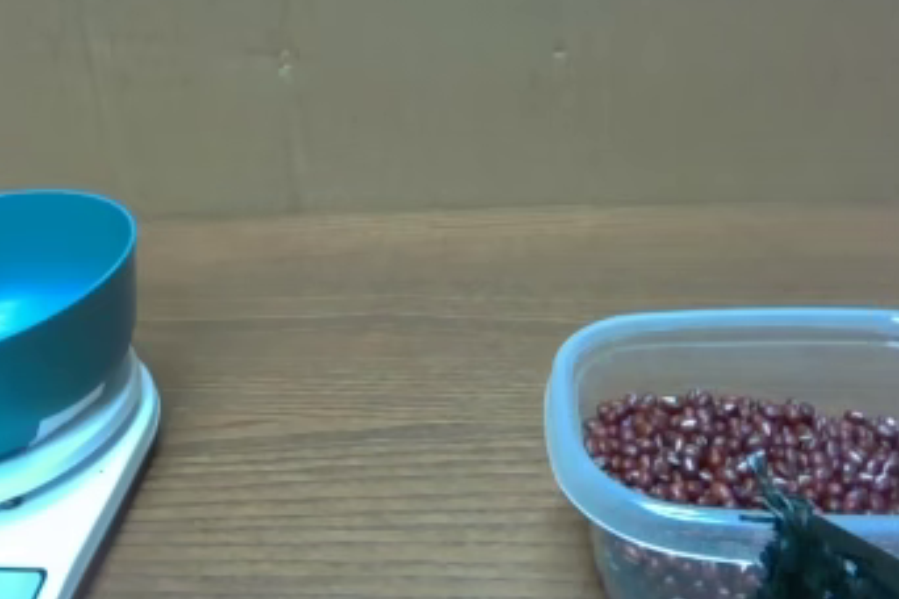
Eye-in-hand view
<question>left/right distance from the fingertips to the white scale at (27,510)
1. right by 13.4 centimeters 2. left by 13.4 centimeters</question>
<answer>2</answer>
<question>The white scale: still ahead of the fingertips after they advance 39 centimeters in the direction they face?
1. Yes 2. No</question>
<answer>2</answer>
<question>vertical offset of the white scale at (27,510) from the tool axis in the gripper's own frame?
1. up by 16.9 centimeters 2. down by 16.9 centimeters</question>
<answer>2</answer>
